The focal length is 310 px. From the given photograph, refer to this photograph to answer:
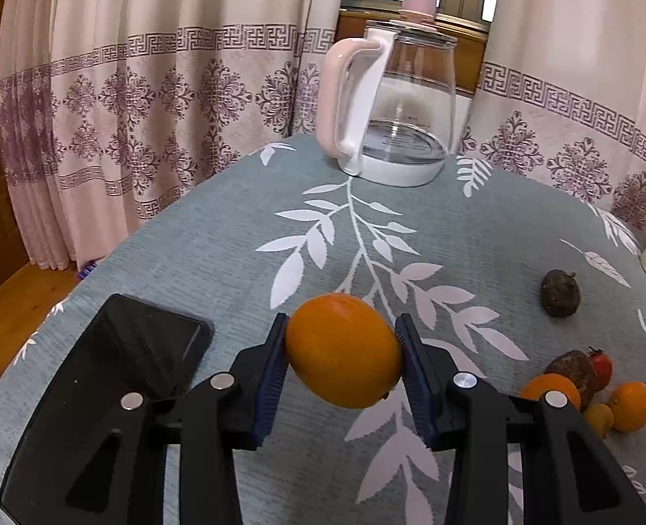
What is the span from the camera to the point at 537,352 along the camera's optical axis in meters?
0.18

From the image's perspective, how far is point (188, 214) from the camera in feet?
0.81

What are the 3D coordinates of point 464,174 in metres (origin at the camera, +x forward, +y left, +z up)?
(0.391, -0.197, 0.121)

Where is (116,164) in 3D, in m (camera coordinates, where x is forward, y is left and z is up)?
(0.723, 0.602, 0.270)

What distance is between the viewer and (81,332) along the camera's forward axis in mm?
149

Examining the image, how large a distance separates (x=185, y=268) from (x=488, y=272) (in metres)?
0.24

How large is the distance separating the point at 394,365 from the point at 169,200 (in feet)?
2.50

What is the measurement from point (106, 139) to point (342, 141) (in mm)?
764

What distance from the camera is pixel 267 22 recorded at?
1.365 feet

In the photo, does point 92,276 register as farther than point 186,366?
Yes

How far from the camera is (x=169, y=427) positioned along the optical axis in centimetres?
6.4

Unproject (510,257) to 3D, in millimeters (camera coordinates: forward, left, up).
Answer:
(258, -178, 3)

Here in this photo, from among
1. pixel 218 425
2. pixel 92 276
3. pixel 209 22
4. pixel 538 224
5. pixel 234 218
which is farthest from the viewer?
pixel 209 22

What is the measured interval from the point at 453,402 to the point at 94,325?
0.620 feet

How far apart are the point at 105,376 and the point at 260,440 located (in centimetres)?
11.7

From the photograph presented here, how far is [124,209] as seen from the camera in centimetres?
80.7

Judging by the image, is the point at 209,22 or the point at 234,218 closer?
the point at 234,218

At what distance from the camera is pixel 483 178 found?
38.8 centimetres

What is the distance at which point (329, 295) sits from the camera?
4.24 inches

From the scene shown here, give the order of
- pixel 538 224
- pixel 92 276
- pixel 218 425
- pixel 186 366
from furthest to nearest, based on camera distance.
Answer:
pixel 538 224 > pixel 92 276 > pixel 186 366 > pixel 218 425

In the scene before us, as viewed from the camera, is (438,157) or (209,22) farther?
(209,22)

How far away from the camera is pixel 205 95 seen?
1.803 ft

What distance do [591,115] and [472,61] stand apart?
242 mm
